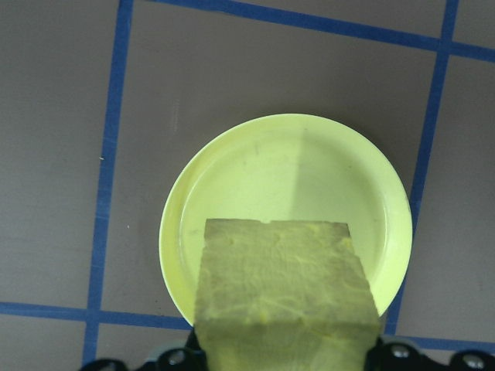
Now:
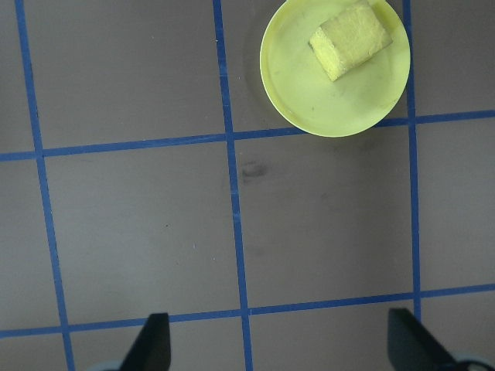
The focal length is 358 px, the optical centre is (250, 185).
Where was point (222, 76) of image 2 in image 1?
[99, 219]
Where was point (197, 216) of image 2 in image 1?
out of view
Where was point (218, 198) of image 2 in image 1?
out of view
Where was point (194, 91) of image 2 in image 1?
[45, 233]
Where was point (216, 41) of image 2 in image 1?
[101, 159]
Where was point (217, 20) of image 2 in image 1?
[109, 126]
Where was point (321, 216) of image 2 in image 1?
out of view
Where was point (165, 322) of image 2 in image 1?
on the gripper
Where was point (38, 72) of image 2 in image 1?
out of view
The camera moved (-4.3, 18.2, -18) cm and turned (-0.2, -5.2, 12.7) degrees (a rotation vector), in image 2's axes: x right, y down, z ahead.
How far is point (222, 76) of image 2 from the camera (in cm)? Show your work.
Same point in image 1: (99, 219)
Lens distortion: small
Corrected for the turn = (99, 219) rotated by (0.2, 5.2, -12.7) degrees = (146, 244)
Parallax in y = 244 − 76 = 168 px
Pixels from centre = 244 − 185 = 59 px
Depth = (focal length × move down − pixels from centre × move ahead) ÷ parallax = (358 × 18.2 − 59 × (-18)) ÷ 168 = (6515.6 − (-1062)) ÷ 168 = 7577.6 ÷ 168 = 45.1 cm
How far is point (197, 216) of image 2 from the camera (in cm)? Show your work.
Same point in image 1: out of view, so can't triangulate
Depth ≈ 47.1 cm
